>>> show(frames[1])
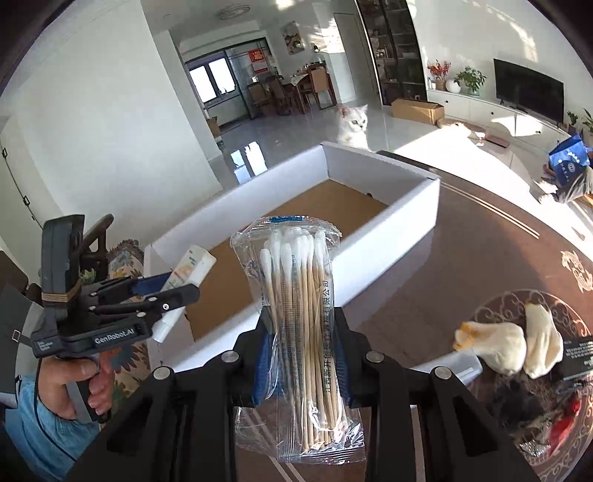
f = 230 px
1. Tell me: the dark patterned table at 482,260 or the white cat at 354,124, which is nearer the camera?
the dark patterned table
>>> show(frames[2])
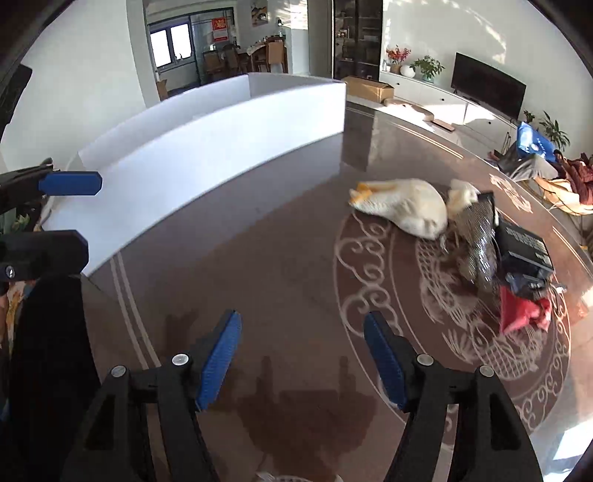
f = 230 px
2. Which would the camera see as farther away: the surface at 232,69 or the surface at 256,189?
the surface at 232,69
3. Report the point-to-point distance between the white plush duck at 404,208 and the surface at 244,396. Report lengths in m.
about 0.21 m
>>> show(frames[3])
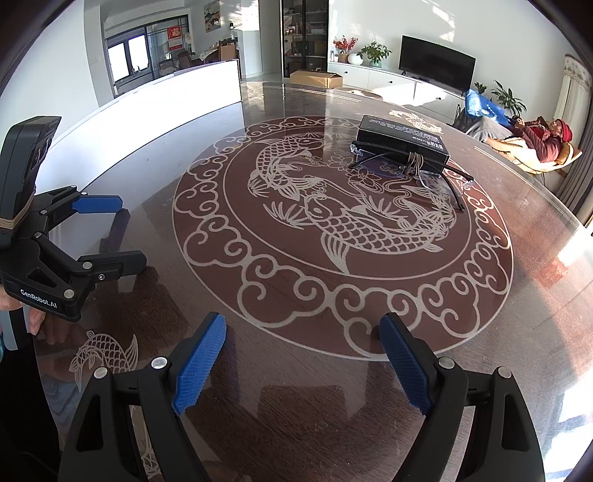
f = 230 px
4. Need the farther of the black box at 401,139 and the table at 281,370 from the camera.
the black box
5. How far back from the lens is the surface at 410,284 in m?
about 0.14 m
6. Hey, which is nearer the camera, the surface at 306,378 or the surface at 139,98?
the surface at 306,378
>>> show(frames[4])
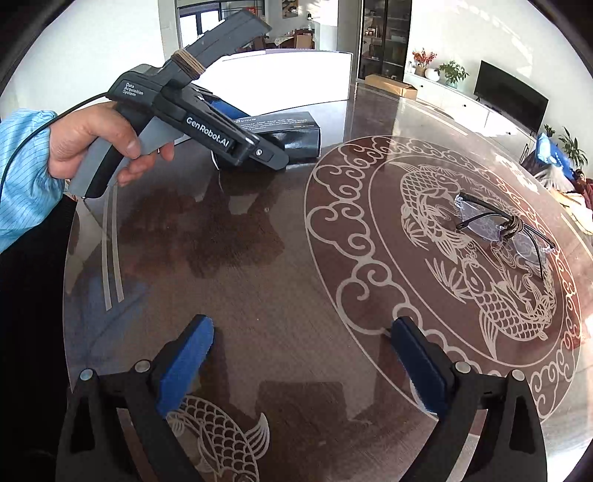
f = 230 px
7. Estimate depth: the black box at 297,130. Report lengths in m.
about 0.18 m
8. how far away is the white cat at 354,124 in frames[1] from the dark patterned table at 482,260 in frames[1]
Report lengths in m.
about 0.56 m
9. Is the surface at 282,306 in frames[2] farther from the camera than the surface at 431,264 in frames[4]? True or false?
true
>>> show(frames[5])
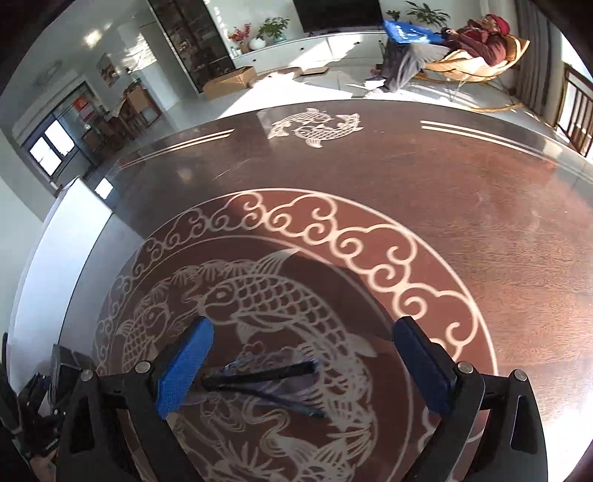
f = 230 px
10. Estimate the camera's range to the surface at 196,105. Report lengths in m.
about 2.46 m
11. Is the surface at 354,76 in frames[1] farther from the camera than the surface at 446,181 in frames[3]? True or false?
true
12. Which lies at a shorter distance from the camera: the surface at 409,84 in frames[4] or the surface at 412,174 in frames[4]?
the surface at 412,174 in frames[4]
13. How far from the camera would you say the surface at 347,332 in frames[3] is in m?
about 0.12 m
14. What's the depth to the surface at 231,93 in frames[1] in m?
about 4.08 m
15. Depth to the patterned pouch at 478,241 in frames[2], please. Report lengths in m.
about 0.16 m
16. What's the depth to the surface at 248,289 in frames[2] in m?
about 0.19 m
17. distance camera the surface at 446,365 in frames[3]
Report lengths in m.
about 0.06 m
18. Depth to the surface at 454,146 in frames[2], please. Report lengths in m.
about 0.38 m
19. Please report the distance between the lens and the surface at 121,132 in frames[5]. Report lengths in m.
about 2.83 m
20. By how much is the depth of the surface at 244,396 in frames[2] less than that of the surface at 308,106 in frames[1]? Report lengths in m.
3.68 m
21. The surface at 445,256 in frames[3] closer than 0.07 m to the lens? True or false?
false
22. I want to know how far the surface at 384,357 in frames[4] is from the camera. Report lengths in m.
about 0.10 m
